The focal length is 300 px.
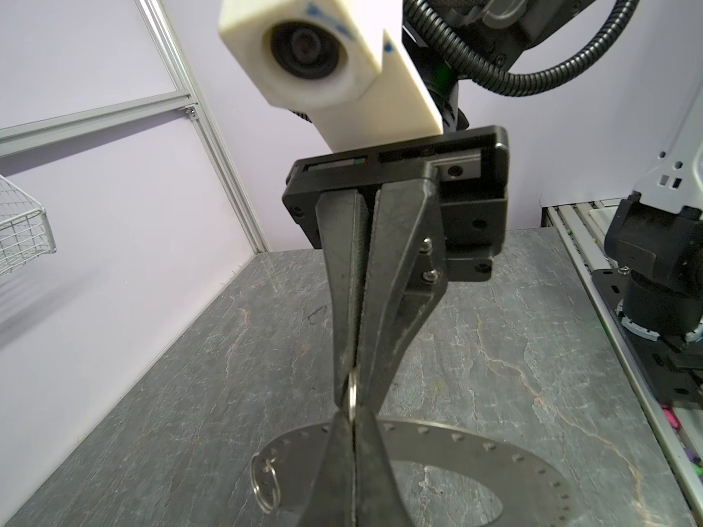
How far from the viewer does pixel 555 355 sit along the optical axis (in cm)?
35.7

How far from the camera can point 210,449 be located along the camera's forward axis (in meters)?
0.377

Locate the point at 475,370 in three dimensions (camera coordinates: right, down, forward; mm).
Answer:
(152, 123, 368)

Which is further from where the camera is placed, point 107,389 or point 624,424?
point 107,389

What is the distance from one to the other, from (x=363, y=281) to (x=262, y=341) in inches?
17.93

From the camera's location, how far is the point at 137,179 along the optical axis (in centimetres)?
58.0

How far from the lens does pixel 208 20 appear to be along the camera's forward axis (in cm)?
60.1

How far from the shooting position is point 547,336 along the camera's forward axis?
1.248 ft

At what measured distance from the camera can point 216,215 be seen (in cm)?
75.9

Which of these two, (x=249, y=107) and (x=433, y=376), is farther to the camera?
(x=249, y=107)

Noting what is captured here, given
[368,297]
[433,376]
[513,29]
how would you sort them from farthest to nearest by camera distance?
[433,376], [513,29], [368,297]

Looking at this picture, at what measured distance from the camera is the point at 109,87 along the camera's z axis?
533 mm

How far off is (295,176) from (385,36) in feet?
0.240

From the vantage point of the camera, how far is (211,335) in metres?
0.575

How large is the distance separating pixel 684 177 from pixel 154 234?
0.779 metres

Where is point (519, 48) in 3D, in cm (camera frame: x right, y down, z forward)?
(9.1, -11.0, 16.1)

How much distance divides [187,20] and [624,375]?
36.04 inches
